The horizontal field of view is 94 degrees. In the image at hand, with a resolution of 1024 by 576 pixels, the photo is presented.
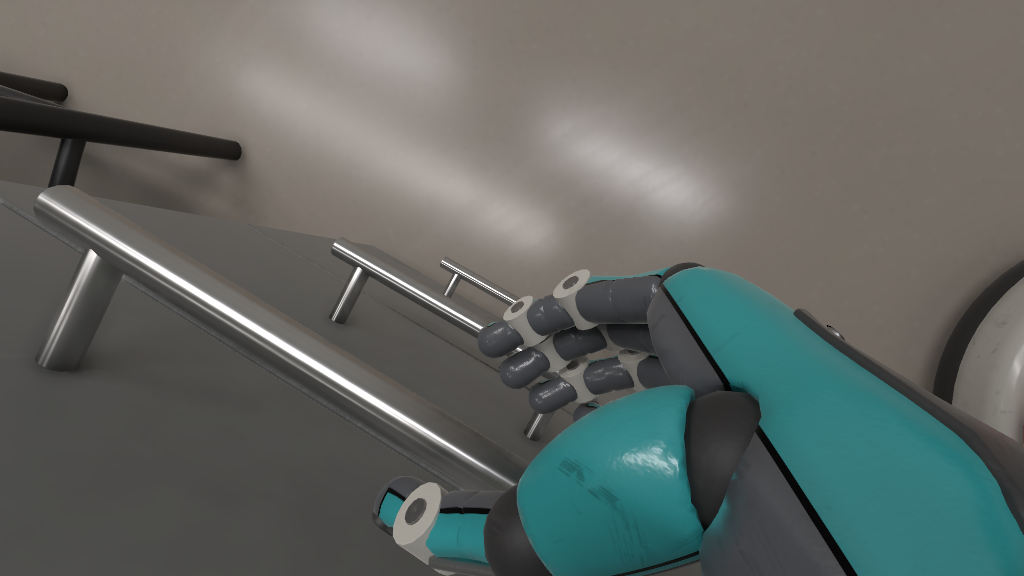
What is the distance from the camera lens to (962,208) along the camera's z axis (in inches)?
21.89

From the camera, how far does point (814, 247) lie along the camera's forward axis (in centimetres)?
58.0

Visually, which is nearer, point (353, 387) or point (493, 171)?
point (353, 387)

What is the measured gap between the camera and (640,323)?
99 millimetres

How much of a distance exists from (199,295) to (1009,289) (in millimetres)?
708

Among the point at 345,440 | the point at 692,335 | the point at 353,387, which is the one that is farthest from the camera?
the point at 345,440

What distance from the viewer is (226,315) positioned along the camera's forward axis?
11.6cm

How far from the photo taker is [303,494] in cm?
13.2

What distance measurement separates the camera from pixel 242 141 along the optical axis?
689mm

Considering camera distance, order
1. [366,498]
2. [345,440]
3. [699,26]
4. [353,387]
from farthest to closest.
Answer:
[699,26], [345,440], [366,498], [353,387]

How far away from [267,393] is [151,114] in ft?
2.487

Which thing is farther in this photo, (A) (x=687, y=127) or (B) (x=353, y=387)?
(A) (x=687, y=127)

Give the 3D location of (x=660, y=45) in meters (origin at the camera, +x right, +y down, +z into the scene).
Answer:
(0.185, -0.303, 0.603)

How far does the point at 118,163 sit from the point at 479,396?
75.8cm

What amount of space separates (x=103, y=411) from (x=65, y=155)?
0.561 metres

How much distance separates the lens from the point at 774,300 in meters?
0.073

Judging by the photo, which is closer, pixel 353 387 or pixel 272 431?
pixel 353 387

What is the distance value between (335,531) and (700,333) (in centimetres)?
10.8

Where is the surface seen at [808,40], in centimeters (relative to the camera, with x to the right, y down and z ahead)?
(35.4, -29.6, 57.8)

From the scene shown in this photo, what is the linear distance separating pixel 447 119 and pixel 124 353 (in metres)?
0.553

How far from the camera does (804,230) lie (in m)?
0.581

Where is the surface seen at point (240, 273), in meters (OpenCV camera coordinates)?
(-0.151, -0.008, 0.270)

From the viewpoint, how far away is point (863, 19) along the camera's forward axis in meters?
0.569
